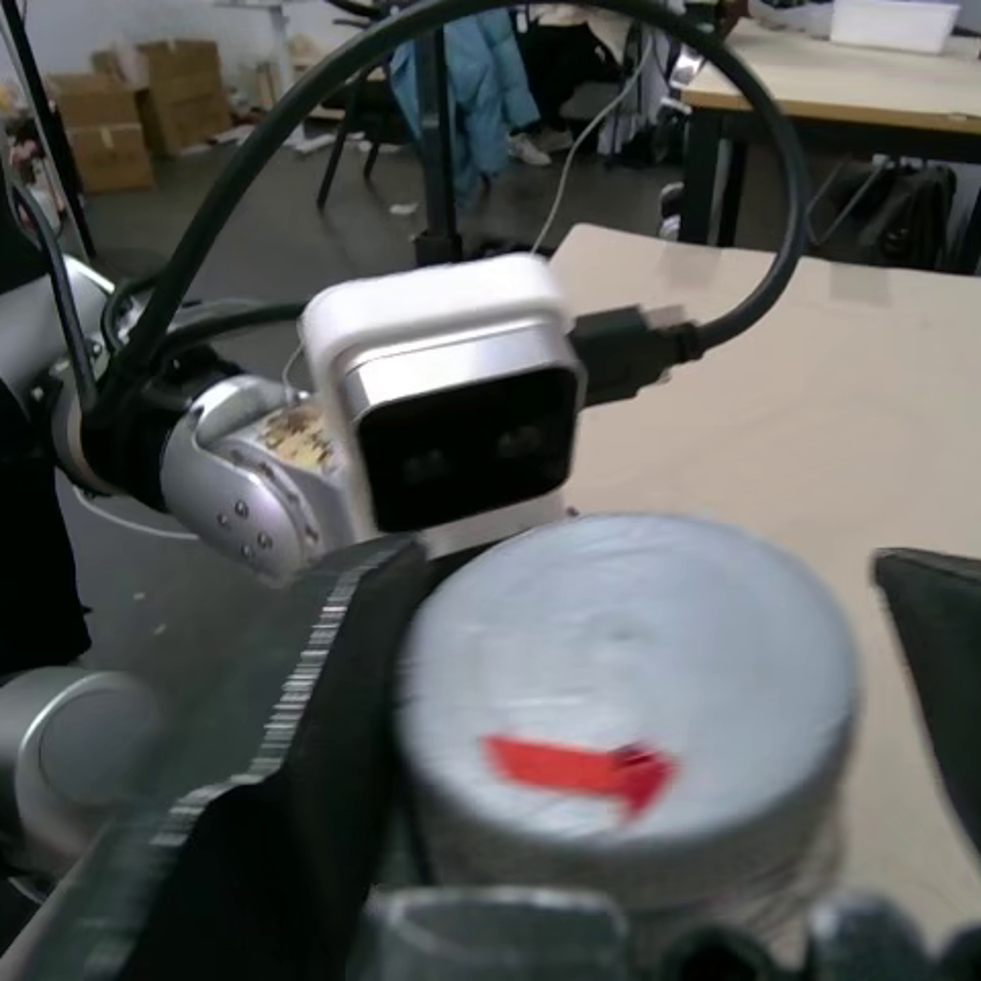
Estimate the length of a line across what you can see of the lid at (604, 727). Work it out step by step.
True size ≈ 4.4 cm
Edge pixels: (398, 702), (849, 757)
Size in the image = sqrt((849 - 398)^2 + (757 - 702)^2) = 454 px
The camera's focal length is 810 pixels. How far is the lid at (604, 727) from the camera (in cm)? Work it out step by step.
Depth = focal length * true size / size in the image = 810 * 4.4 / 454 = 7.9 cm
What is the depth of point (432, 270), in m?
0.14
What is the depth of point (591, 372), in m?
0.15
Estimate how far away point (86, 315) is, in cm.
26.6
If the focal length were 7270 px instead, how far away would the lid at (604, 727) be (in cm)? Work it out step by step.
Depth = focal length * true size / size in the image = 7270 * 4.4 / 454 = 70.5 cm
